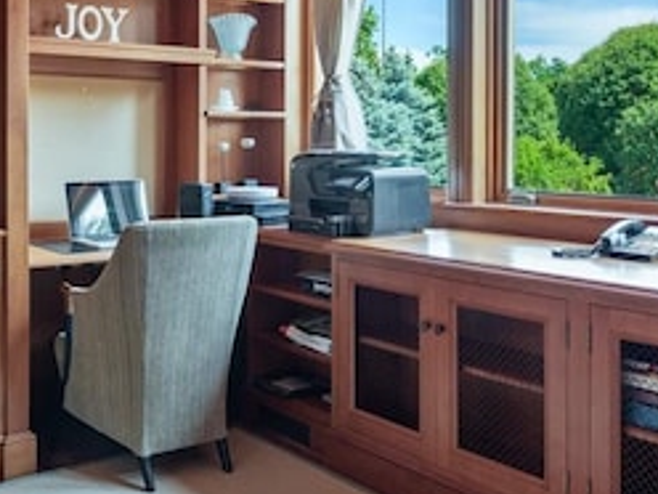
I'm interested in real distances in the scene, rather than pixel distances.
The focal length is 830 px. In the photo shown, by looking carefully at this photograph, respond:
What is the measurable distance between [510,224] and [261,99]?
5.11 ft

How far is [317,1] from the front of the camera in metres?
4.05

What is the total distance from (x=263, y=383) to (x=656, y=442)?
1.83m

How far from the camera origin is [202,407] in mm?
3223

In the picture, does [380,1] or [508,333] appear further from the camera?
[380,1]

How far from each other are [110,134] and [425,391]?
1914 mm

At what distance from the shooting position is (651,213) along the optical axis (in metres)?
3.01

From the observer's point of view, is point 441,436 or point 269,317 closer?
point 441,436

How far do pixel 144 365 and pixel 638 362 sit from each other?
64.1 inches

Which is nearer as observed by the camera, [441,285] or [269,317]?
[441,285]

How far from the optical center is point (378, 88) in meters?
4.08

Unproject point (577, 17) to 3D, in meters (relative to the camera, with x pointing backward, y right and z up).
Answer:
(-3.21, 0.96, 0.90)

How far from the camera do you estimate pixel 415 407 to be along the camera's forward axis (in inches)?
120

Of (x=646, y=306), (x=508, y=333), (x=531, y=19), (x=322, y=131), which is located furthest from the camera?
(x=322, y=131)

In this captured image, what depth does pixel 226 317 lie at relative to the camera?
10.5ft

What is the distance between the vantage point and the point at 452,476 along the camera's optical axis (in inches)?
113

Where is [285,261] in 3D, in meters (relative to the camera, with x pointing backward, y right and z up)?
(-3.81, -0.21, -0.05)

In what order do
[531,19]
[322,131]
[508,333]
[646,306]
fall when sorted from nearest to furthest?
[646,306]
[508,333]
[531,19]
[322,131]

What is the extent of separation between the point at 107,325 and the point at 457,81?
180cm

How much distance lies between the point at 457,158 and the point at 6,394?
207 cm

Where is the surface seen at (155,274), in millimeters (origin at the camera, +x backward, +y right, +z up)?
(-2909, -617, -91)

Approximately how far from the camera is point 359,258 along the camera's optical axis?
3.12 m

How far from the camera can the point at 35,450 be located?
3.28 meters
